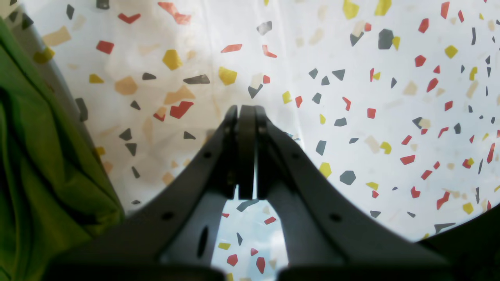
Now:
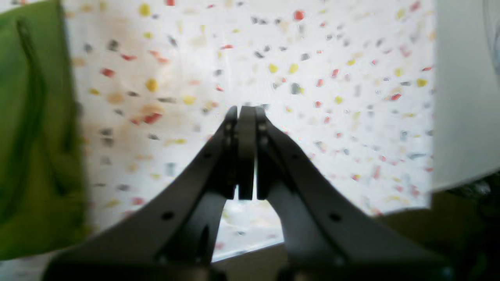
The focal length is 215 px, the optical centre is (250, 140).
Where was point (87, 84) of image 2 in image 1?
[88, 74]
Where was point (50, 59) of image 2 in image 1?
[31, 43]
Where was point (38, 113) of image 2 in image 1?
[35, 123]
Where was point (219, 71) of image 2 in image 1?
[269, 27]
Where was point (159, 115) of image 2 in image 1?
[191, 106]
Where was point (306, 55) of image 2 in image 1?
out of view
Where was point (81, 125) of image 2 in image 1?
[93, 131]
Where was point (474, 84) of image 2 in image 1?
out of view
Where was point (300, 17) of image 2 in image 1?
out of view
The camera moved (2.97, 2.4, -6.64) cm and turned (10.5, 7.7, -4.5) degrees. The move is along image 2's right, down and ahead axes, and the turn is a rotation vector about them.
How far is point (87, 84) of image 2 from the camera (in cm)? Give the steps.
In image 1: (88, 74)
Lens distortion: small
With the camera's turn undone = (88, 74) rotated by (-10.5, -7.7, 4.5) degrees = (52, 96)
Disparity in x = 52 - 87 = -35 px
Pixels from centre = 52 - 250 = -198 px
Depth = (focal length * move right - pixels from centre * move ahead) / disparity = (215 * 2.97 - (-198) * (-6.64)) / (-35) = (638.55 - 1314.72) / (-35) = -676.17 / (-35) = 19.3 cm
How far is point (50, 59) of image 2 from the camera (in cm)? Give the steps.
In image 1: (31, 43)
Lens distortion: small
With the camera's turn undone = (31, 43) rotated by (-10.5, -7.7, 4.5) degrees = (-8, 57)
Disparity in x = -8 - 50 = -58 px
Pixels from centre = -8 - 250 = -258 px
Depth = (focal length * move right - pixels from centre * move ahead) / disparity = (215 * 2.97 - (-258) * (-6.64)) / (-58) = (638.55 - 1713.12) / (-58) = -1074.57 / (-58) = 18.5 cm
